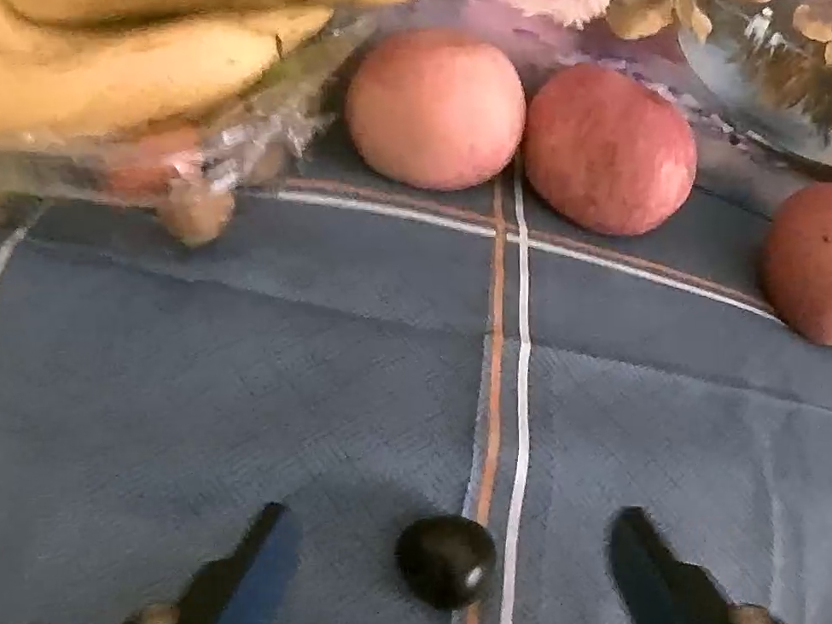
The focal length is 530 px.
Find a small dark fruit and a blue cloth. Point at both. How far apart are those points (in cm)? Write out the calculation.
Small dark fruit: pixel (446, 574), depth ≈ 12.3 cm
Blue cloth: pixel (268, 384), depth ≈ 15.0 cm
Offset in the image plane ≈ 7.0 cm
Depth offset = 15.0 - 12.3 = 2.7 cm
Total distance = sqrt(offset in the image plane^2 + depth offset^2) = sqrt(7.0^2 + 2.7^2) = 7.5 cm
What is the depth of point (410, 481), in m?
0.15
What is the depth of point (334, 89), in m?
0.18
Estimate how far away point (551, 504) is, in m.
0.15
